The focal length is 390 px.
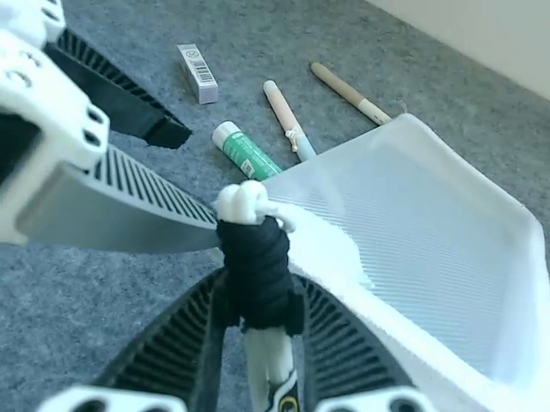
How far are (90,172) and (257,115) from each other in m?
0.22

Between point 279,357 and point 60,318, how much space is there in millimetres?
132

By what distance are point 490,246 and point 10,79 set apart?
26.8cm

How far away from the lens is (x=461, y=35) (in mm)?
436

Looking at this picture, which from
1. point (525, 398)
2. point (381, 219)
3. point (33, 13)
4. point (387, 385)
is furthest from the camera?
point (381, 219)

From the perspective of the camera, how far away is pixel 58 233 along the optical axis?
96mm

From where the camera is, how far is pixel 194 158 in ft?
0.87

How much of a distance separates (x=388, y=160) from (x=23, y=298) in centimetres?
24.2

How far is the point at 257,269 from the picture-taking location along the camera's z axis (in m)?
0.11

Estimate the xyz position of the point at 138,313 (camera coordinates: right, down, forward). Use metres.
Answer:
(-0.075, 0.055, 0.197)

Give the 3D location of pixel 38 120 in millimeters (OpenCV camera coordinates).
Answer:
(-54, -19, 86)

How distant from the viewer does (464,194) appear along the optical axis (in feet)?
0.93

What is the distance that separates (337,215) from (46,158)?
184 millimetres

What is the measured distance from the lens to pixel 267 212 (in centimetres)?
11.6

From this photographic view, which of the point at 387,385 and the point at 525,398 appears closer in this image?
the point at 387,385

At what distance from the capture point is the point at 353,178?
0.27m

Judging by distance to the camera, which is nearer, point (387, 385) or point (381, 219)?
point (387, 385)

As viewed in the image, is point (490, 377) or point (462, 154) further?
point (462, 154)

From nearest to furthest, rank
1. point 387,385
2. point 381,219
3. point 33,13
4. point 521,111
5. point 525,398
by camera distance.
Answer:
point 387,385 → point 33,13 → point 525,398 → point 381,219 → point 521,111

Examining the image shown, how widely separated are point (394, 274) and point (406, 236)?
0.03 meters

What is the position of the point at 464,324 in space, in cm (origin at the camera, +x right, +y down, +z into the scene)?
(10.1, 6.7, 22.1)

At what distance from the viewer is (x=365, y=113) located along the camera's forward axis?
326 mm

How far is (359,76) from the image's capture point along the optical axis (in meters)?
0.37
